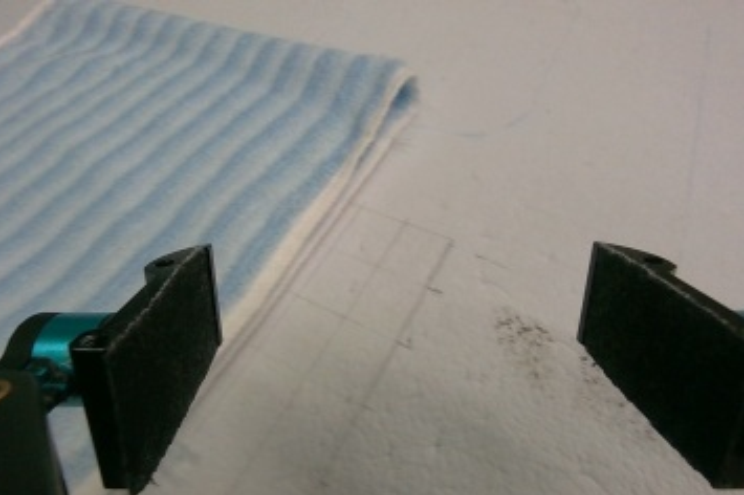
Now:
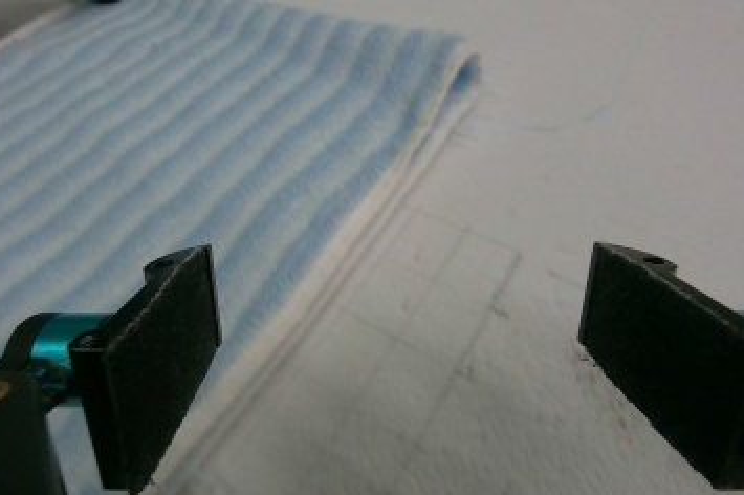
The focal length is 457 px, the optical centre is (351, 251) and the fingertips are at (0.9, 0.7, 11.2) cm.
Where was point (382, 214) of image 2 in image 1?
[331, 213]
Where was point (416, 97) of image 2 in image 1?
[361, 112]
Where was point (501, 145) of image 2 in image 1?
[436, 152]
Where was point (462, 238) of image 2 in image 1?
[401, 229]
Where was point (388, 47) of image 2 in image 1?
[337, 68]
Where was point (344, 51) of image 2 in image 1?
[297, 72]
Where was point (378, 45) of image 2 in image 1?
[328, 66]
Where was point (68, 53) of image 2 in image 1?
[27, 75]
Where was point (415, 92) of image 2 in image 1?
[361, 108]
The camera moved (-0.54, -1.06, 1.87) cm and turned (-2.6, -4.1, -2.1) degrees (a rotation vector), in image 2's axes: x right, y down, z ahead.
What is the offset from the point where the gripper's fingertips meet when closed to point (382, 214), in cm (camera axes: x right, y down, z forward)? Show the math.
In image 1: (331, 213)
Lens distortion: small
With the camera's turn undone = (331, 213) rotated by (2.6, 4.1, 2.1) degrees = (365, 192)
Parallax in y = 192 - 214 = -22 px
Pixels from centre = 192 - 251 = -59 px
Depth = (focal length * move down - pixels from centre * move ahead) / parallax = (457 * (-1.06) - (-59) * 1.87) / (-22) = (-484.42 - (-110.33)) / (-22) = -374.09 / (-22) = 17.0 cm
Right of the camera = (x - centre x) * depth / focal length = (382 - 351) * 17.0 / 457 = 1.2 cm
Down from the camera = (y - centre y) * depth / focal length = (214 - 251) * 17.0 / 457 = -1.4 cm
Offset = (right, down, depth) - fingertips = (1.2, -1.4, 17.0) - (0.9, 0.7, 11.2) = (0.3, -2.1, 5.8) cm
Between the fingers? no
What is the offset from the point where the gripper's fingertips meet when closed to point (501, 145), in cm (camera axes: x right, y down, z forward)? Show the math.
In image 1: (436, 152)
Lens distortion: small
With the camera's turn undone = (436, 152) rotated by (2.6, 4.1, 2.1) degrees = (476, 132)
Parallax in x = 476 - 501 = -25 px
Pixels from centre = 476 - 351 = 125 px
Depth = (focal length * move right - pixels from centre * move ahead) / parallax = (457 * (-0.54) - 125 * 1.87) / (-25) = (-246.78 - 233.75) / (-25) = -480.53 / (-25) = 19.2 cm
Right of the camera = (x - centre x) * depth / focal length = (501 - 351) * 19.2 / 457 = 6.3 cm
Down from the camera = (y - centre y) * depth / focal length = (145 - 251) * 19.2 / 457 = -4.5 cm
Offset = (right, down, depth) - fingertips = (6.3, -4.5, 19.2) - (0.9, 0.7, 11.2) = (5.4, -5.2, 8.0) cm
Between the fingers? no
